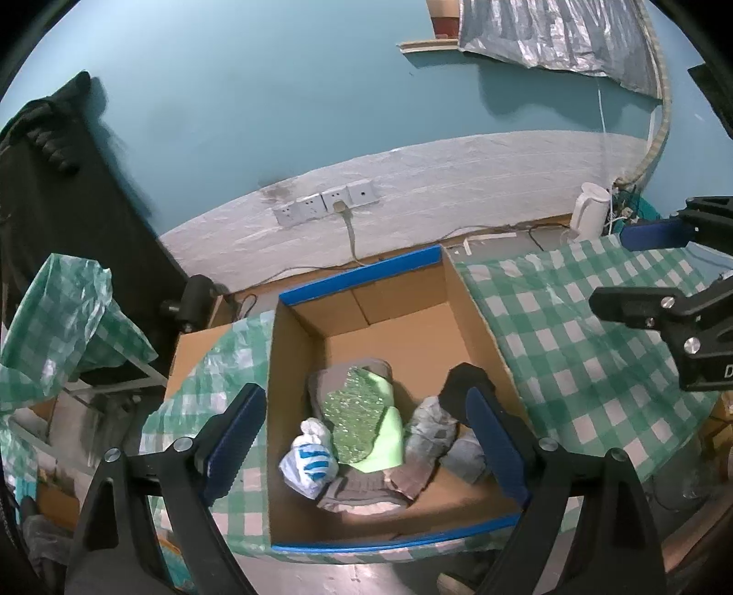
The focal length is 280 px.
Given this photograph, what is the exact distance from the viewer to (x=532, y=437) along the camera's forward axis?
72 mm

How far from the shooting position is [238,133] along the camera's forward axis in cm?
64.1

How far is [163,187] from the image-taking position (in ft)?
2.335

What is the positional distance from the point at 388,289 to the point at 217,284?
96.4cm

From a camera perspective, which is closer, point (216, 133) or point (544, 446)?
point (544, 446)

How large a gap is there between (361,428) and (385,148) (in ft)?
2.500

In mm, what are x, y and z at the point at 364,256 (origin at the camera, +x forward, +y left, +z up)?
(1046, 1, 194)

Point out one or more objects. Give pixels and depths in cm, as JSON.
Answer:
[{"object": "teal wall", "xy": [275, 92], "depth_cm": 56.3}]

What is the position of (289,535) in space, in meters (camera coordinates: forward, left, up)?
(0.193, 0.070, -0.214)

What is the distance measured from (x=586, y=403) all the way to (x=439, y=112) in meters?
0.790

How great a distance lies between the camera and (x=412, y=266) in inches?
13.64

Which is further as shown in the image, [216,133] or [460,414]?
[216,133]

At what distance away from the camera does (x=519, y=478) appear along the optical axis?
0.203 feet

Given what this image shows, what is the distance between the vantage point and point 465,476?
23.3 centimetres

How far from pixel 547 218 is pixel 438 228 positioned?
19.23 inches

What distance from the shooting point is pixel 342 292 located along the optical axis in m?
0.370

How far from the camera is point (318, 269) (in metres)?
1.073

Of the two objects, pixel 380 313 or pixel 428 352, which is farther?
pixel 380 313
